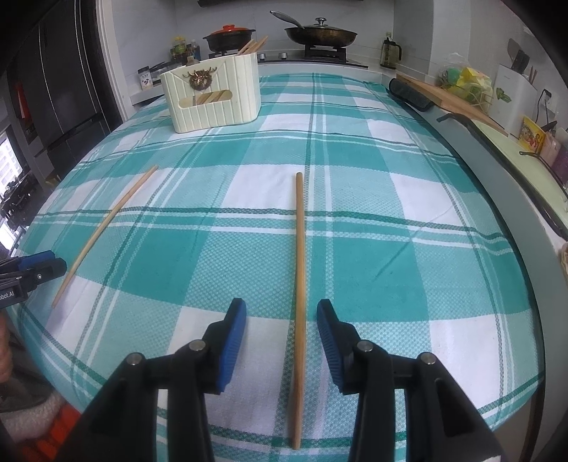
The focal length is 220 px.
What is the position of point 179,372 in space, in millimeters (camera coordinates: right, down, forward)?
(-35, 44, 60)

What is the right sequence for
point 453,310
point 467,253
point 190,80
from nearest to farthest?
1. point 453,310
2. point 467,253
3. point 190,80

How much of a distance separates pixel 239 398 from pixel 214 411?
0.018m

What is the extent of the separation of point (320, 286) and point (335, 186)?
0.113 metres

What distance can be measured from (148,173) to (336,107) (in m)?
0.364

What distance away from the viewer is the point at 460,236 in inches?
6.39

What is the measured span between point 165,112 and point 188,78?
28.4 cm

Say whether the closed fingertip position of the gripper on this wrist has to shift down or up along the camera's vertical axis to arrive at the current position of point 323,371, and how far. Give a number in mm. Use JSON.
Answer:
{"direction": "down", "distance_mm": 37}

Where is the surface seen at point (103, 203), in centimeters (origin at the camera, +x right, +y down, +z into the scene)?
(-24.8, -6.0, 22.8)

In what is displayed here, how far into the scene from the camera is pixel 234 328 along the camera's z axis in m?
0.096

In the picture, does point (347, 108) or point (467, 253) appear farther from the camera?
point (347, 108)

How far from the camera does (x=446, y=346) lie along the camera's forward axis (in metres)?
0.105

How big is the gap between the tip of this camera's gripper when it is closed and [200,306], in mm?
58

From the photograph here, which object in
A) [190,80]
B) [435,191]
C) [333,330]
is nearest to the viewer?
[333,330]

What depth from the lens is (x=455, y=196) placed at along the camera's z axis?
0.653 feet

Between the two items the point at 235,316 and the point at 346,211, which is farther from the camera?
the point at 346,211

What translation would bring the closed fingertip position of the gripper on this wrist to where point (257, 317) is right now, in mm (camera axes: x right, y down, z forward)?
(-15, 10, 5)

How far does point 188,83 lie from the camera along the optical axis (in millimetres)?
255

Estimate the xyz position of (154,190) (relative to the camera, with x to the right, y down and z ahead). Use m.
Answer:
(-0.150, -0.066, 0.225)

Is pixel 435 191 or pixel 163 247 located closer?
pixel 163 247

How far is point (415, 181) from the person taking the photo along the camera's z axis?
8.46 inches

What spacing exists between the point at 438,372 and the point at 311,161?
0.237 m

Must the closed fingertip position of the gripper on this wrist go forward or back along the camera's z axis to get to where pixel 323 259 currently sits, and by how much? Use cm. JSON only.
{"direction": "forward", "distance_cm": 3.0}

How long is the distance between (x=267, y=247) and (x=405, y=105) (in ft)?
1.893

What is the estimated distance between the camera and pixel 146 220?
0.642 feet

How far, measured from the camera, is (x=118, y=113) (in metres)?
0.622

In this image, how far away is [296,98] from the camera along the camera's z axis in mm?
413
